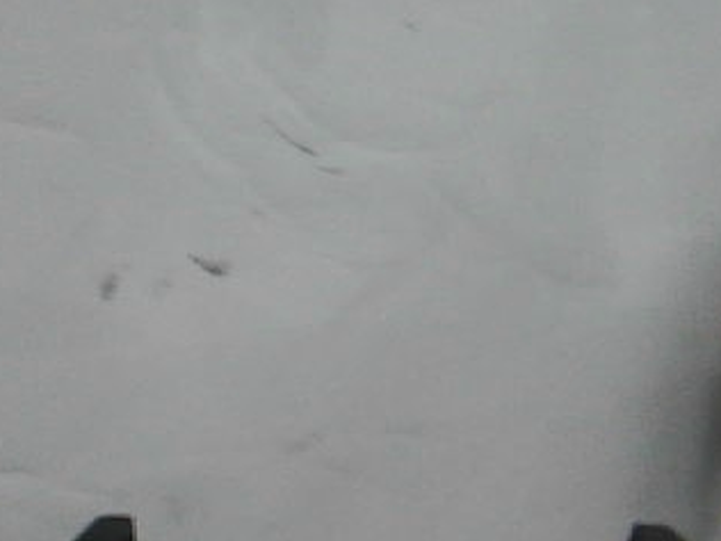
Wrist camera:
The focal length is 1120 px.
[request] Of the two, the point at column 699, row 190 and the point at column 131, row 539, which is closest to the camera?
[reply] The point at column 131, row 539.
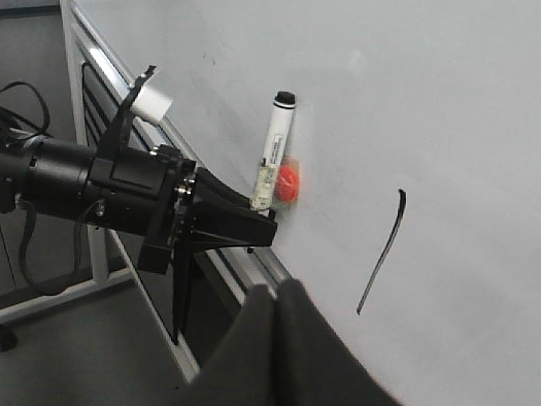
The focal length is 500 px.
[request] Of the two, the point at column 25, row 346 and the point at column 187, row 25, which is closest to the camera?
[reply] The point at column 187, row 25.
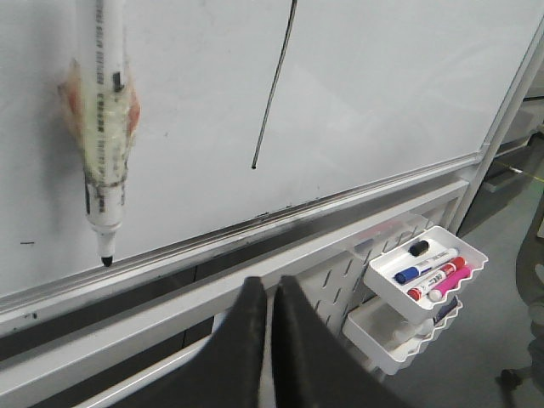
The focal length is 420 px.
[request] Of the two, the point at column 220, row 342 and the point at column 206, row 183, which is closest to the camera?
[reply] The point at column 220, row 342.
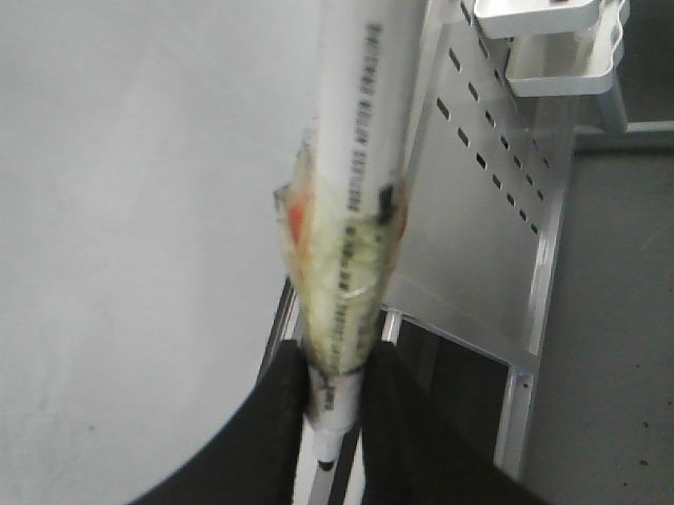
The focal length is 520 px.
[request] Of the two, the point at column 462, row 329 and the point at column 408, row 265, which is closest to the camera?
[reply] The point at column 408, row 265.
